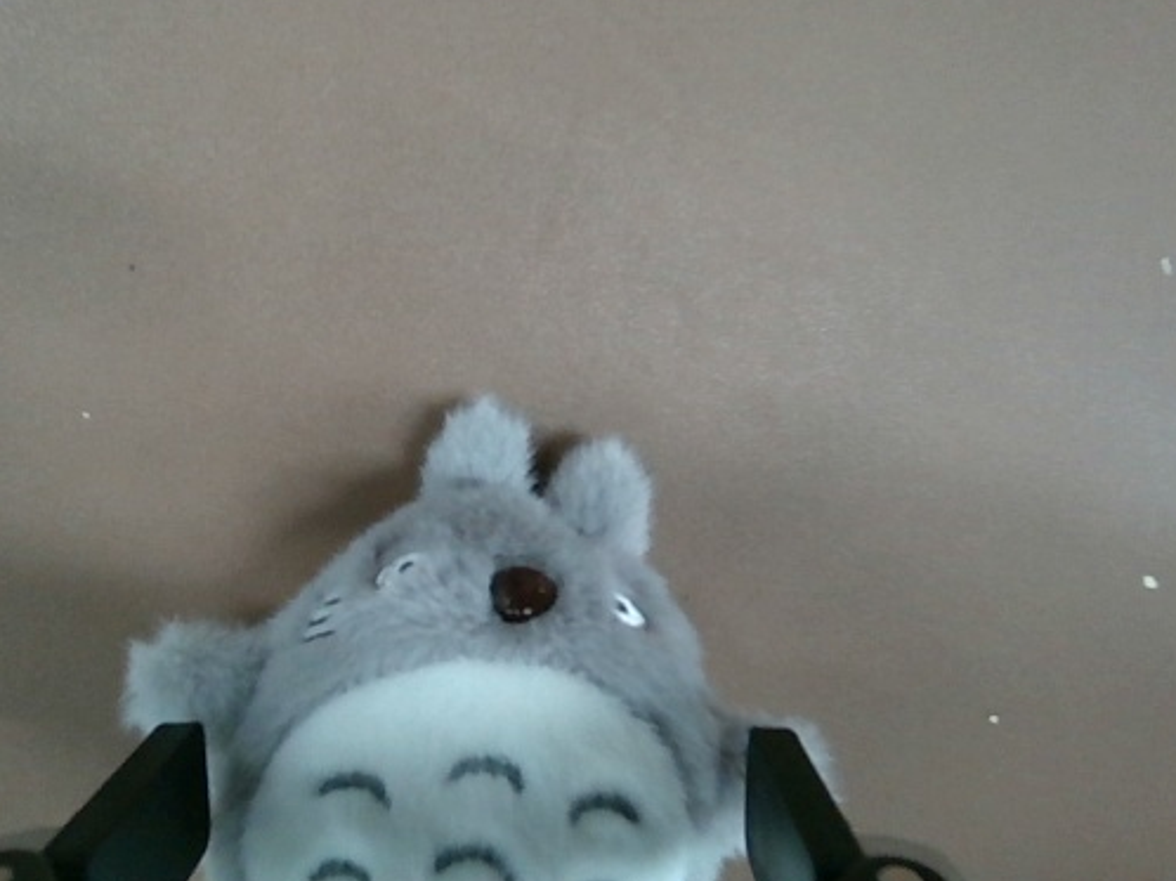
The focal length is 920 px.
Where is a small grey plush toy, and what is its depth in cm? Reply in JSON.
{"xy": [475, 752], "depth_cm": 13.4}
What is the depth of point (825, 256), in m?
0.20
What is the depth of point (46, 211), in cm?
15.9
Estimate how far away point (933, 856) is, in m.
0.24
